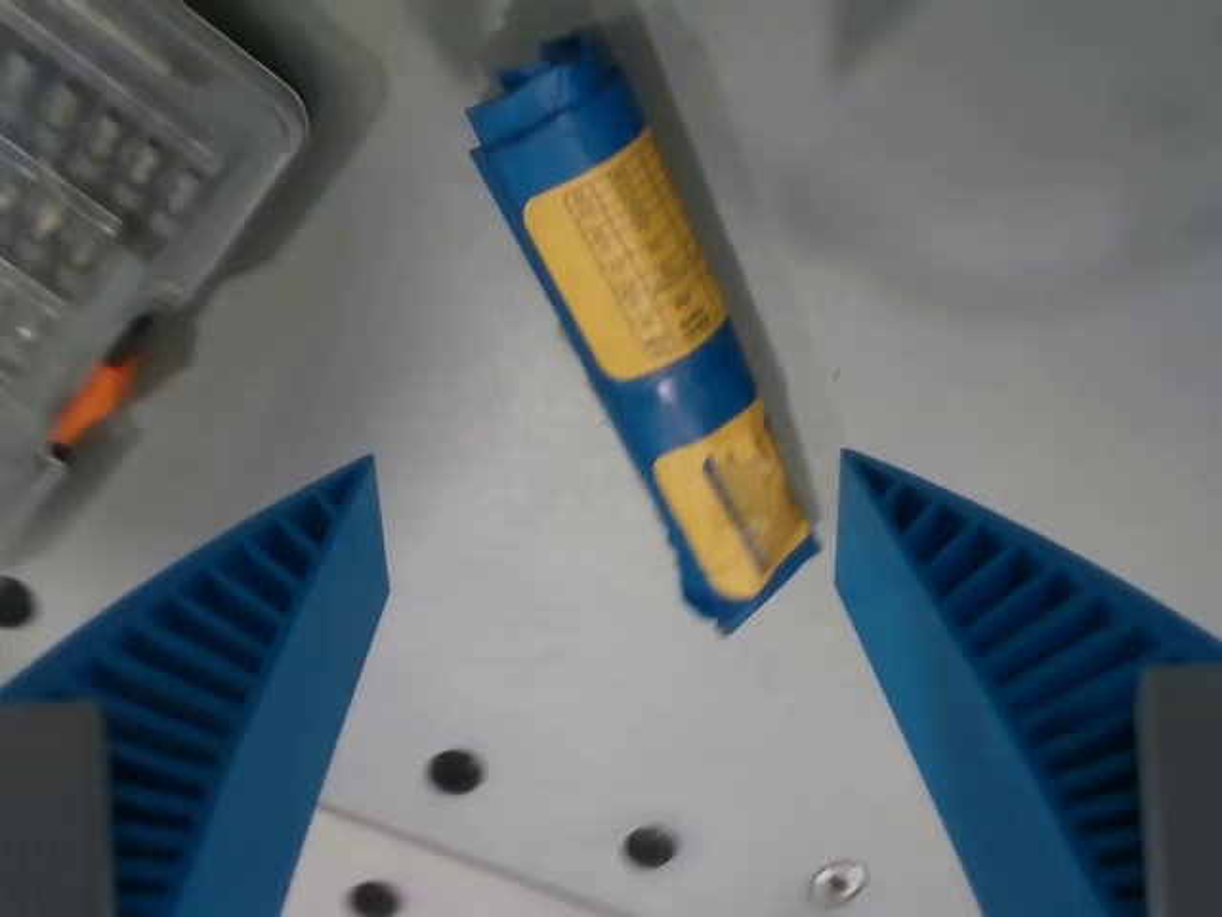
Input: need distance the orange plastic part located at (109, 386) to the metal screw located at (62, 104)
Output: roughly 0.067 m
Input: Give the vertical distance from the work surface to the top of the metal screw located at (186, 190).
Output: roughly 0.019 m
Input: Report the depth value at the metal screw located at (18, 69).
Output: roughly 0.250 m
